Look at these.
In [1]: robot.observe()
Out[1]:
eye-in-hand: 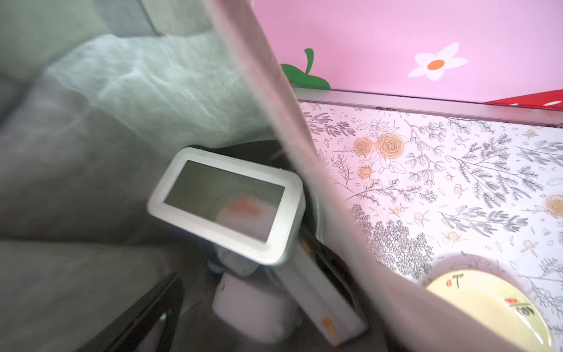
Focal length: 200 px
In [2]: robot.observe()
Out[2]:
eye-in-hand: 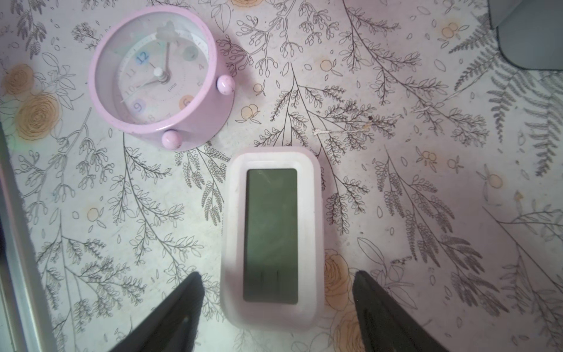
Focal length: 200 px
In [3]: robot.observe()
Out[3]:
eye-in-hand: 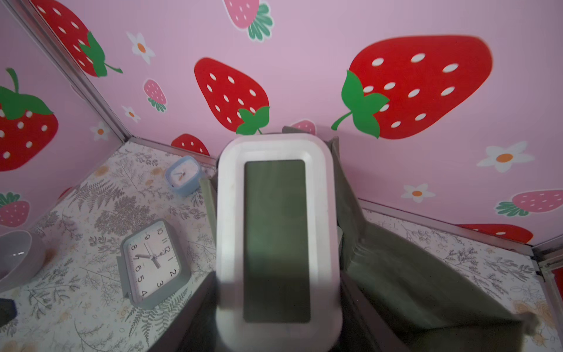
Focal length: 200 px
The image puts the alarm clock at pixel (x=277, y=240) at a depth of 79 mm.
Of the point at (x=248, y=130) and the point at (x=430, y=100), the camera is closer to the point at (x=430, y=100).
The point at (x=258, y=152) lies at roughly 85 mm from the camera.
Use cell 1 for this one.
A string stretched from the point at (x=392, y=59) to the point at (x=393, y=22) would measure 55 mm.
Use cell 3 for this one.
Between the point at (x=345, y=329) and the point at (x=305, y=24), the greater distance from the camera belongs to the point at (x=305, y=24).
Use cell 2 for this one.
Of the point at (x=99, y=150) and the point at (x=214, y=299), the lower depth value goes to the point at (x=214, y=299).
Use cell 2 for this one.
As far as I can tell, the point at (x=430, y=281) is 122 mm from the camera.
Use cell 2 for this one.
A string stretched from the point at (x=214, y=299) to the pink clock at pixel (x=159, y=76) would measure 139 mm.
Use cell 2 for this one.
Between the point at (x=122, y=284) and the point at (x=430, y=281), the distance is 201 mm.
